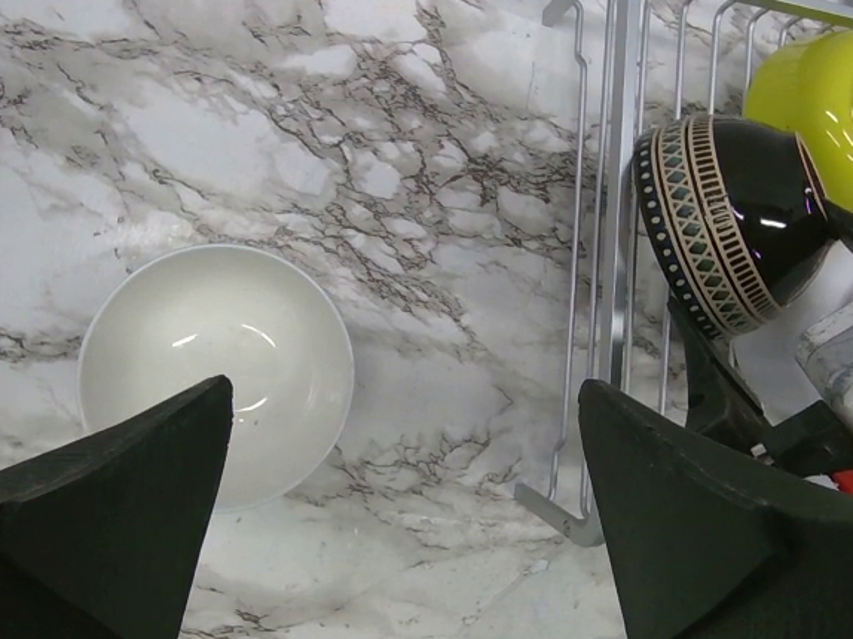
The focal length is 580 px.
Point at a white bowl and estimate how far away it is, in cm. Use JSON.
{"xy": [210, 311], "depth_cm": 31.6}
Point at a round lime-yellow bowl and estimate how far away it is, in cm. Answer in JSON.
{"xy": [831, 89], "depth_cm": 30.4}
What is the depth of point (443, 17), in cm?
34.5
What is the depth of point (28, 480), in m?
0.083
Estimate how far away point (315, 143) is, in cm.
32.8
